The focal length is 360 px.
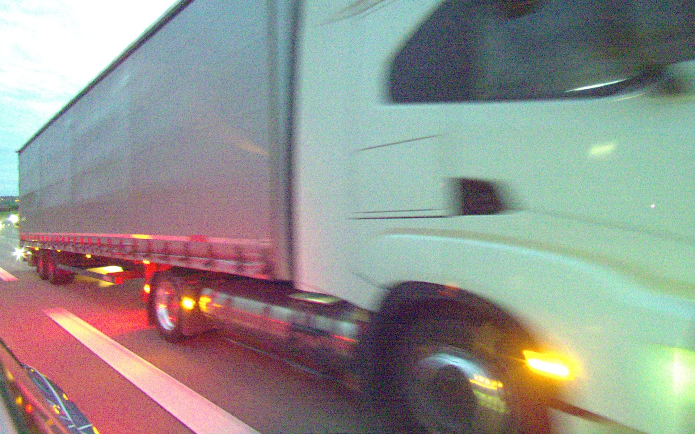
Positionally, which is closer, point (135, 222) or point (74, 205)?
point (135, 222)

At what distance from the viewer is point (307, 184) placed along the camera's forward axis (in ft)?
9.25

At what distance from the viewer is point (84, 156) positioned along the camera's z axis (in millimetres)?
6652

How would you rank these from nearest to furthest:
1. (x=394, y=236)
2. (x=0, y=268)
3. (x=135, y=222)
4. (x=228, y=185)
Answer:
1. (x=394, y=236)
2. (x=228, y=185)
3. (x=135, y=222)
4. (x=0, y=268)

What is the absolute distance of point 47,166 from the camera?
8.95 m

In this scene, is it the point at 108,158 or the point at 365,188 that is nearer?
the point at 365,188

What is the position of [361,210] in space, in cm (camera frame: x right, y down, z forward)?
(13, -3, 247)

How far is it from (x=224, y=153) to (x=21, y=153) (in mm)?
12081

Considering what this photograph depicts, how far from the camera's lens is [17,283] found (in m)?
9.26

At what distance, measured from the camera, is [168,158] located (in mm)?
4421

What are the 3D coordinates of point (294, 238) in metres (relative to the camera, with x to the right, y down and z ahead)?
(-0.39, 0.18, 2.94)

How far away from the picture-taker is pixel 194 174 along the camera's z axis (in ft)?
13.1

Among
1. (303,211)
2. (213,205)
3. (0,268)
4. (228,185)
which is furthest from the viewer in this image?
(0,268)

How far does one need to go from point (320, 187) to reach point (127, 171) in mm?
3803

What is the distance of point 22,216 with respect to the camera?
11387mm

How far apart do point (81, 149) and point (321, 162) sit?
21.1 feet

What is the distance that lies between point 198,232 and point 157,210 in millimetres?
1036

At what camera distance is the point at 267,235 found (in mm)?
3087

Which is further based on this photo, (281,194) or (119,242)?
(119,242)

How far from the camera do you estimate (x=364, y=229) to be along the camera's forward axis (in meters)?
2.47

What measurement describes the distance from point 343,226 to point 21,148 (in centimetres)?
1333

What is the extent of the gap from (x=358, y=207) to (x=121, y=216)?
15.1 feet

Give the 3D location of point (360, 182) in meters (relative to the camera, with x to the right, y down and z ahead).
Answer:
(0.13, -0.22, 2.50)
